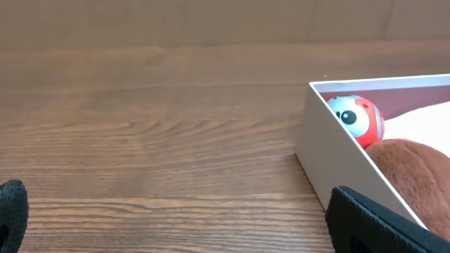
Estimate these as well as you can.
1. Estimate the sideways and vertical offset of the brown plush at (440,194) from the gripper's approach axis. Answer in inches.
right: 6.6, then down: 2.9
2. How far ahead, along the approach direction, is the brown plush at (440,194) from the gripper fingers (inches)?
2.9
